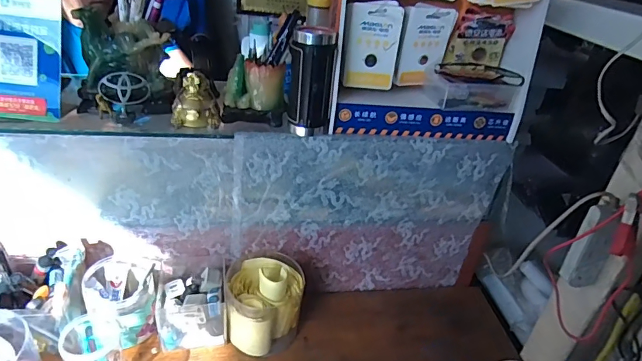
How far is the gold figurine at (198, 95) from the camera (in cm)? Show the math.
Endpoints: (195, 69), (195, 128)
Real span ≈ 8.9 cm
Apparent span = 128 - 69 = 59 px
Focal length ≈ 430 px
Distance from the camera = focal length × real span / apparent span = 430 × 8.9 / 59 = 64.9 cm
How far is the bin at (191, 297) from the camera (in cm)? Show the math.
Endpoints: (191, 256), (191, 349)
Real span ≈ 15.6 cm
Apparent span = 349 - 256 = 93 px
Distance from the camera = focal length × real span / apparent span = 430 × 15.6 / 93 = 72.1 cm
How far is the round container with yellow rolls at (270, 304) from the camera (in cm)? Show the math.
Endpoints: (263, 251), (263, 356)
Real span ≈ 17.8 cm
Apparent span = 356 - 251 = 105 px
Distance from the camera = focal length × real span / apparent span = 430 × 17.8 / 105 = 72.9 cm
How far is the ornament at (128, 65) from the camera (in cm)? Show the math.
Endpoints: (120, 21), (120, 123)
Real span ≈ 15.1 cm
Apparent span = 123 - 21 = 102 px
Distance from the camera = focal length × real span / apparent span = 430 × 15.1 / 102 = 63.7 cm
